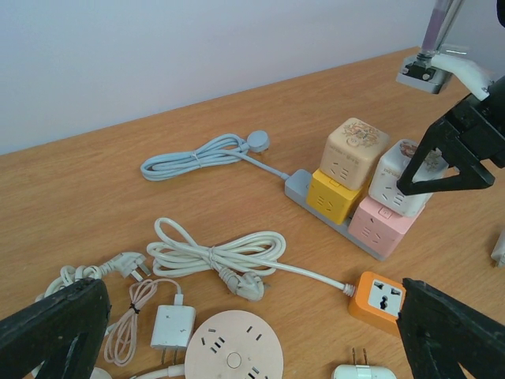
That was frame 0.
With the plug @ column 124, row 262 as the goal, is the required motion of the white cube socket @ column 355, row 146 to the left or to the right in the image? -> left
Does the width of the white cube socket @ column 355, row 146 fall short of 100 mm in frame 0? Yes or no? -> Yes
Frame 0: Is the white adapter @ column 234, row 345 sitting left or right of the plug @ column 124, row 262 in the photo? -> right
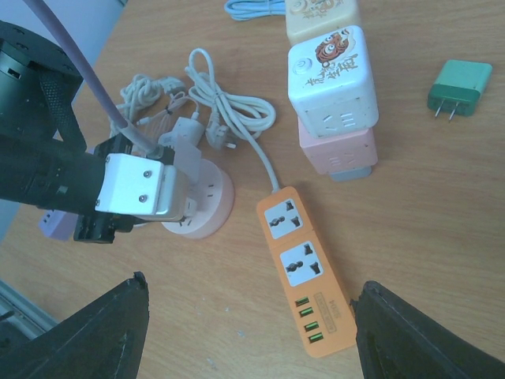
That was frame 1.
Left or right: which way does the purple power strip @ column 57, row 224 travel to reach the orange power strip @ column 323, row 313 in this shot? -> right
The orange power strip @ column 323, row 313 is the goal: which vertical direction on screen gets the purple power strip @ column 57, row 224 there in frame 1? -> down
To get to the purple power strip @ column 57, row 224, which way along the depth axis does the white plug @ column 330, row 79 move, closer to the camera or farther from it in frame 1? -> farther
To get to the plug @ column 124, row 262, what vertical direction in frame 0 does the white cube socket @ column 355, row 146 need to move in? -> down
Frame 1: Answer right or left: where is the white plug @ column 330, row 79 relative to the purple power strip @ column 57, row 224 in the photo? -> right
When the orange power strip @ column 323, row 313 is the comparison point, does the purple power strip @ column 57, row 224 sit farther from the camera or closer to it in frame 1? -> farther
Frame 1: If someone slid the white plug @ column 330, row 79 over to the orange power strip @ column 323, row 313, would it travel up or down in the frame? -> down
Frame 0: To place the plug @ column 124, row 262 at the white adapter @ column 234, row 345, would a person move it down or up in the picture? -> down
